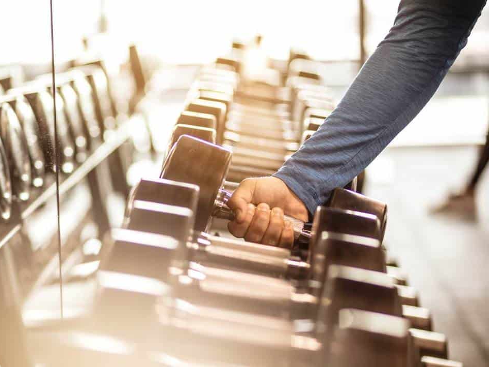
**I want to know how far the point at (395, 81) is from the sleeve cuff at (297, 188). I need it in feet.**
0.6

**7.9 feet: is the dumbbell handle at (230, 215) farther than that from the camera?**
No

**Ranking the point at (180, 202) and the sleeve cuff by distance from the camera, which comes out farther?**
sleeve cuff

**How far away does the point at (395, 81) sit from the point where this was shot in feet?**
4.3

**Tell me the distance from the viewpoint to the point at (357, 276). I need it in feet.**
3.3

**In this picture, how far from the camera is the point at (162, 222) in feet?**
3.6

**how far the point at (180, 202) from the dumbbell handle at (230, 215)
I need it in feet.**
0.6

